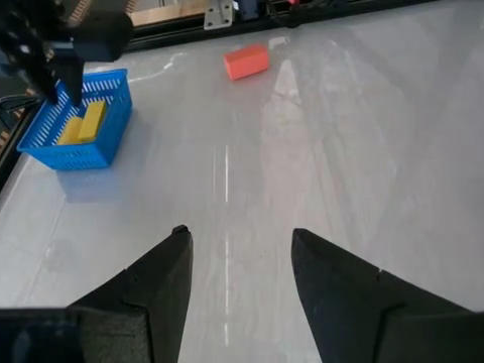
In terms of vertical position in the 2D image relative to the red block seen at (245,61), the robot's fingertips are further down.
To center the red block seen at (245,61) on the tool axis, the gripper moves 35 mm to the right and 62 mm up.
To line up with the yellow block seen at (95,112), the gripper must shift left.
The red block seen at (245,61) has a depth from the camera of 479 mm.
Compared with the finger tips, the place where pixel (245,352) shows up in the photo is lower.
